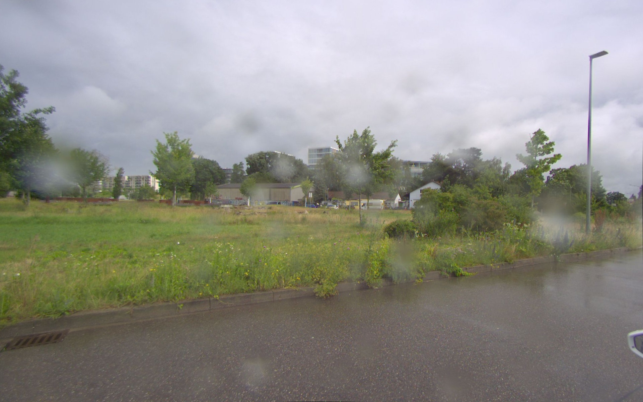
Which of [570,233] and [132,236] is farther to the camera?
[570,233]

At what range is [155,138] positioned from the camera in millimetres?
27480

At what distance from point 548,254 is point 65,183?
95.3 metres

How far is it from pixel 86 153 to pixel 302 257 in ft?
168

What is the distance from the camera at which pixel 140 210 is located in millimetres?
18674

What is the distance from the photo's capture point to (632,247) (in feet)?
49.4

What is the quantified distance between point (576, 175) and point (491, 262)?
73884mm

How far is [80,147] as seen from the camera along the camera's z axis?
148 ft

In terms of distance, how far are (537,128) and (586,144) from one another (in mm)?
3260

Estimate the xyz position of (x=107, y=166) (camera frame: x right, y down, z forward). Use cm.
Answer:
(-3068, -495, 4679)

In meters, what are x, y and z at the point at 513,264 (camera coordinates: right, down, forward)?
(5.32, 1.66, 9.26)

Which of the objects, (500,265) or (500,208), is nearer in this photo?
(500,265)

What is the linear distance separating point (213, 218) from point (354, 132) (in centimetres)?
910

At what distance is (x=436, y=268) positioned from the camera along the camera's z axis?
7723mm

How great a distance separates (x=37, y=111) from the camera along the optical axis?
22.6 m

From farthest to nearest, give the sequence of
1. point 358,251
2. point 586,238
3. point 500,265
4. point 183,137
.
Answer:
point 183,137, point 586,238, point 500,265, point 358,251

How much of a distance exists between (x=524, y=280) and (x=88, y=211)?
19384 mm

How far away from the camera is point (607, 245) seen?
43.2 feet

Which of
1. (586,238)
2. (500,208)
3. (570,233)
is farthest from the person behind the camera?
(500,208)

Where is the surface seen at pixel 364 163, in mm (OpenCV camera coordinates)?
(2032, -1932, 16695)

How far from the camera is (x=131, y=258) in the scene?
6.55 meters

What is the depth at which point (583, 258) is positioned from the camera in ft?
38.6

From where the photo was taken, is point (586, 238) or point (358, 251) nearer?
point (358, 251)
